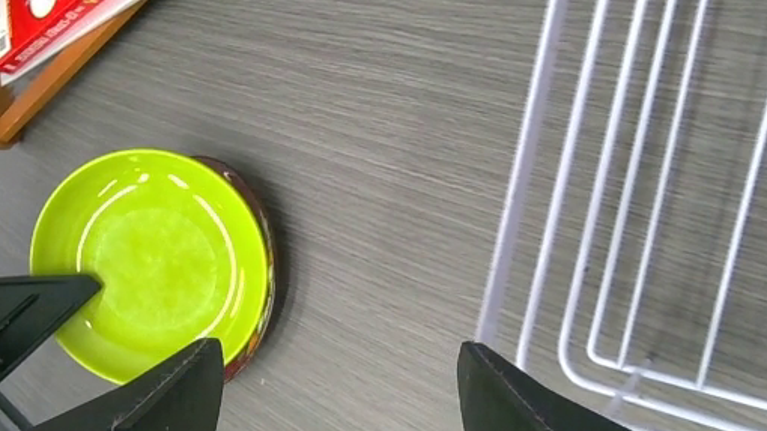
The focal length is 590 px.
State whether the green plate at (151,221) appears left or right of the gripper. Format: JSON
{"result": "left"}
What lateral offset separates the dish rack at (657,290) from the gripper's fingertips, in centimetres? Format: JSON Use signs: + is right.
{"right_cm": 13.7}
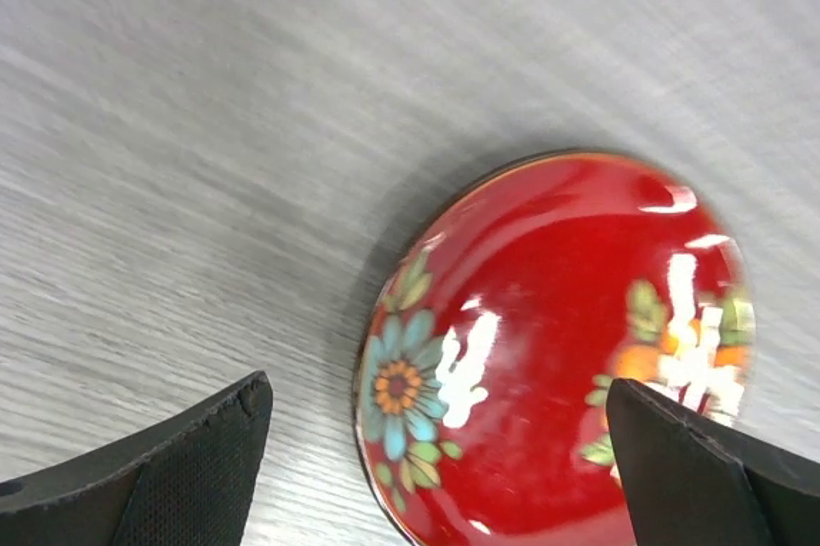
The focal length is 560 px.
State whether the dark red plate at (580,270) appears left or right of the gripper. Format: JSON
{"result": "right"}
